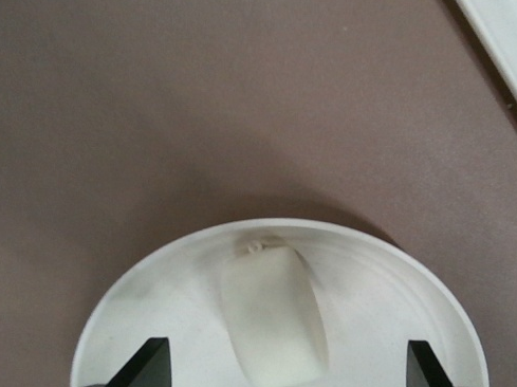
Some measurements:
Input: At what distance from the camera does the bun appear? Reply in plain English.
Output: I'd say 18.2 centimetres.
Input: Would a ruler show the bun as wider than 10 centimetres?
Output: No
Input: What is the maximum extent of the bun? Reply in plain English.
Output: About 6.9 centimetres, I think.
